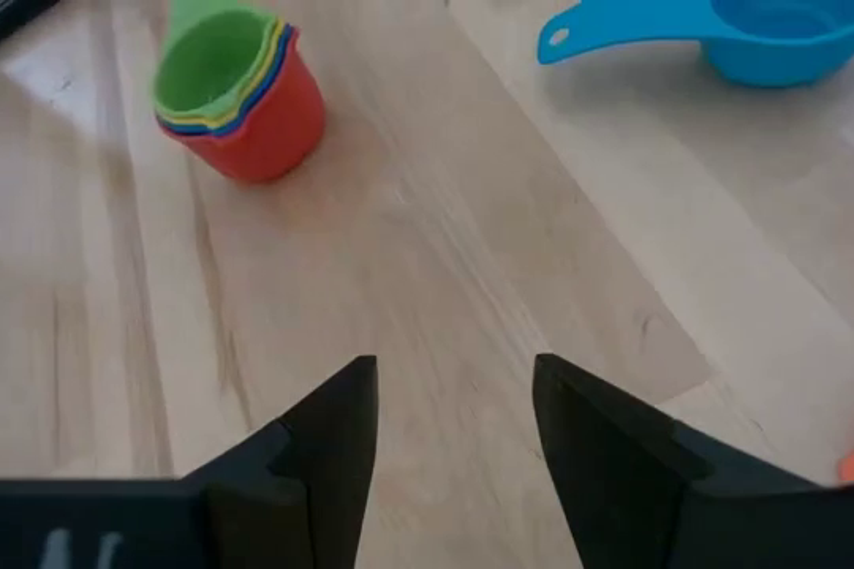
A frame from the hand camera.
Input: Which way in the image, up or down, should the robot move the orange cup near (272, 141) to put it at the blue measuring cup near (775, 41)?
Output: Up
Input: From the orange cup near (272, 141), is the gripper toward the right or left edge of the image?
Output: Right
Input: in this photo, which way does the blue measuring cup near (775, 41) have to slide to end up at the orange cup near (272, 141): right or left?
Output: Left
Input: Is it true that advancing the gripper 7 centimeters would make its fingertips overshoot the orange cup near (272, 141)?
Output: No
